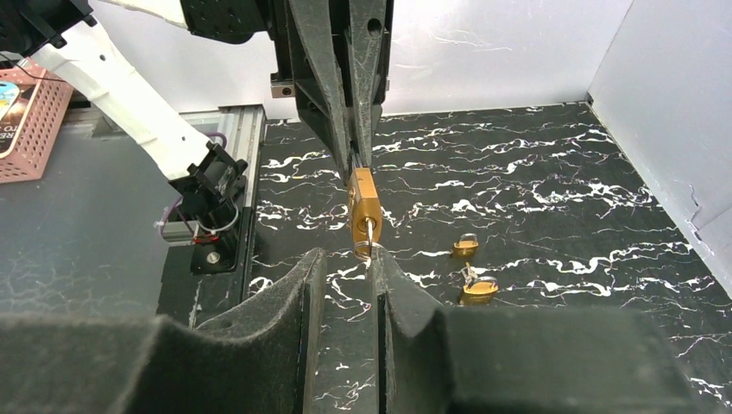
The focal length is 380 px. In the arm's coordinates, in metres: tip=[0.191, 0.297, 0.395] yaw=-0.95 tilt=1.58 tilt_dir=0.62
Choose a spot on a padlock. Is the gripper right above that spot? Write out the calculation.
Padlock: pixel (479, 292)
Spot straight below the gripper: below the picture
Offset right in the picture ≈ 0.160 m
Offset up in the picture ≈ 0.157 m
Picture right, in the arm's axes = (cos(yaw), sin(yaw)) = (cos(-0.95), sin(-0.95)) = (0.582, -0.813)
Picture up, in the arm's axes = (-sin(yaw), cos(yaw)) = (0.813, 0.582)
Move = offset right × picture right + offset up × picture up = 0.160 × (0.582, -0.813) + 0.157 × (0.813, 0.582) = (0.221, -0.039) m
Goal = tip + move = (0.191, 0.297) + (0.221, -0.039) = (0.412, 0.258) m
Length of the move = √(0.221² + (-0.039)²) = 0.224 m
Lined up (within 0.02 m)? 0.224 ≥ 0.02, so no
